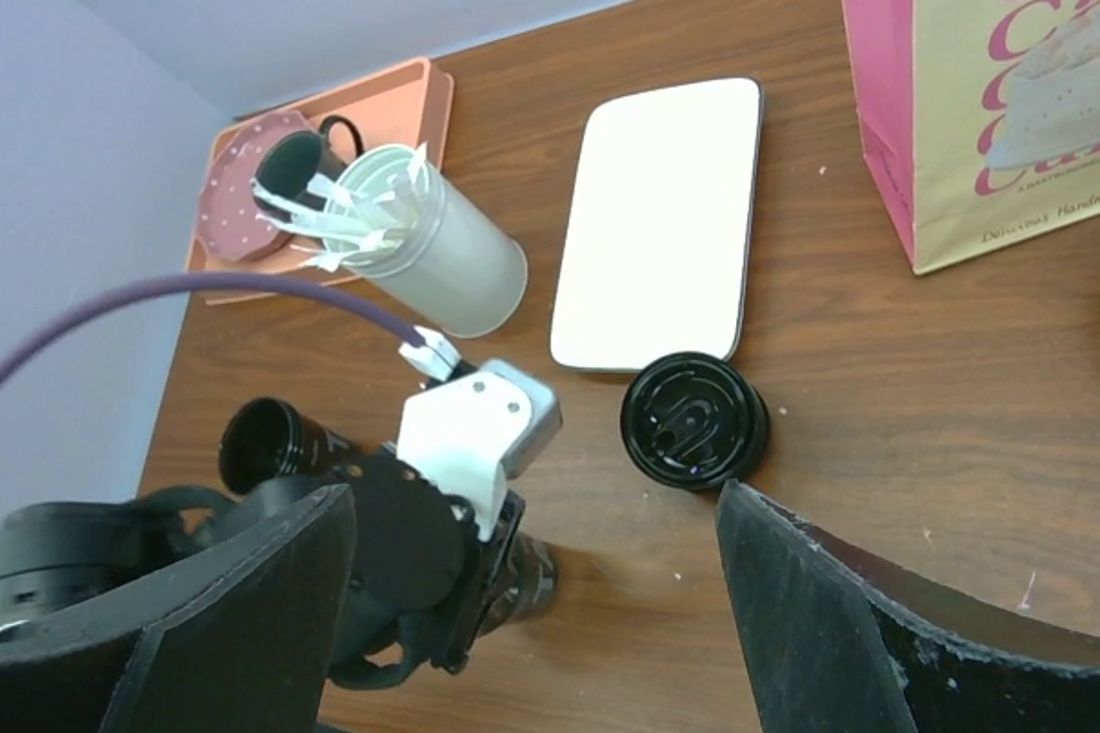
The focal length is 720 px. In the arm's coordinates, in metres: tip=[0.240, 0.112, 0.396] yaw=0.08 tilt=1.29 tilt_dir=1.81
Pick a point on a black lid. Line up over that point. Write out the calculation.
Black lid: pixel (693, 422)
Spot straight below the gripper: (815, 626)
Gap right in the picture ≈ -0.050 m
Gap up in the picture ≈ 0.127 m
Picture right, in the arm's axes = (cos(yaw), sin(yaw)) = (cos(0.08), sin(0.08)) = (0.997, 0.080)
Picture up, in the arm's axes = (-sin(yaw), cos(yaw)) = (-0.080, 0.997)
Move = gap right × picture right + gap up × picture up = -0.050 × (0.997, 0.080) + 0.127 × (-0.080, 0.997) = (-0.060, 0.123) m
Target = tip + move = (0.240, 0.112) + (-0.060, 0.123) = (0.180, 0.235) m
Length of the move = √((-0.060)² + 0.123²) = 0.137 m
Lined up to begin with (within 0.02 m)? 0.137 ≥ 0.02, so no
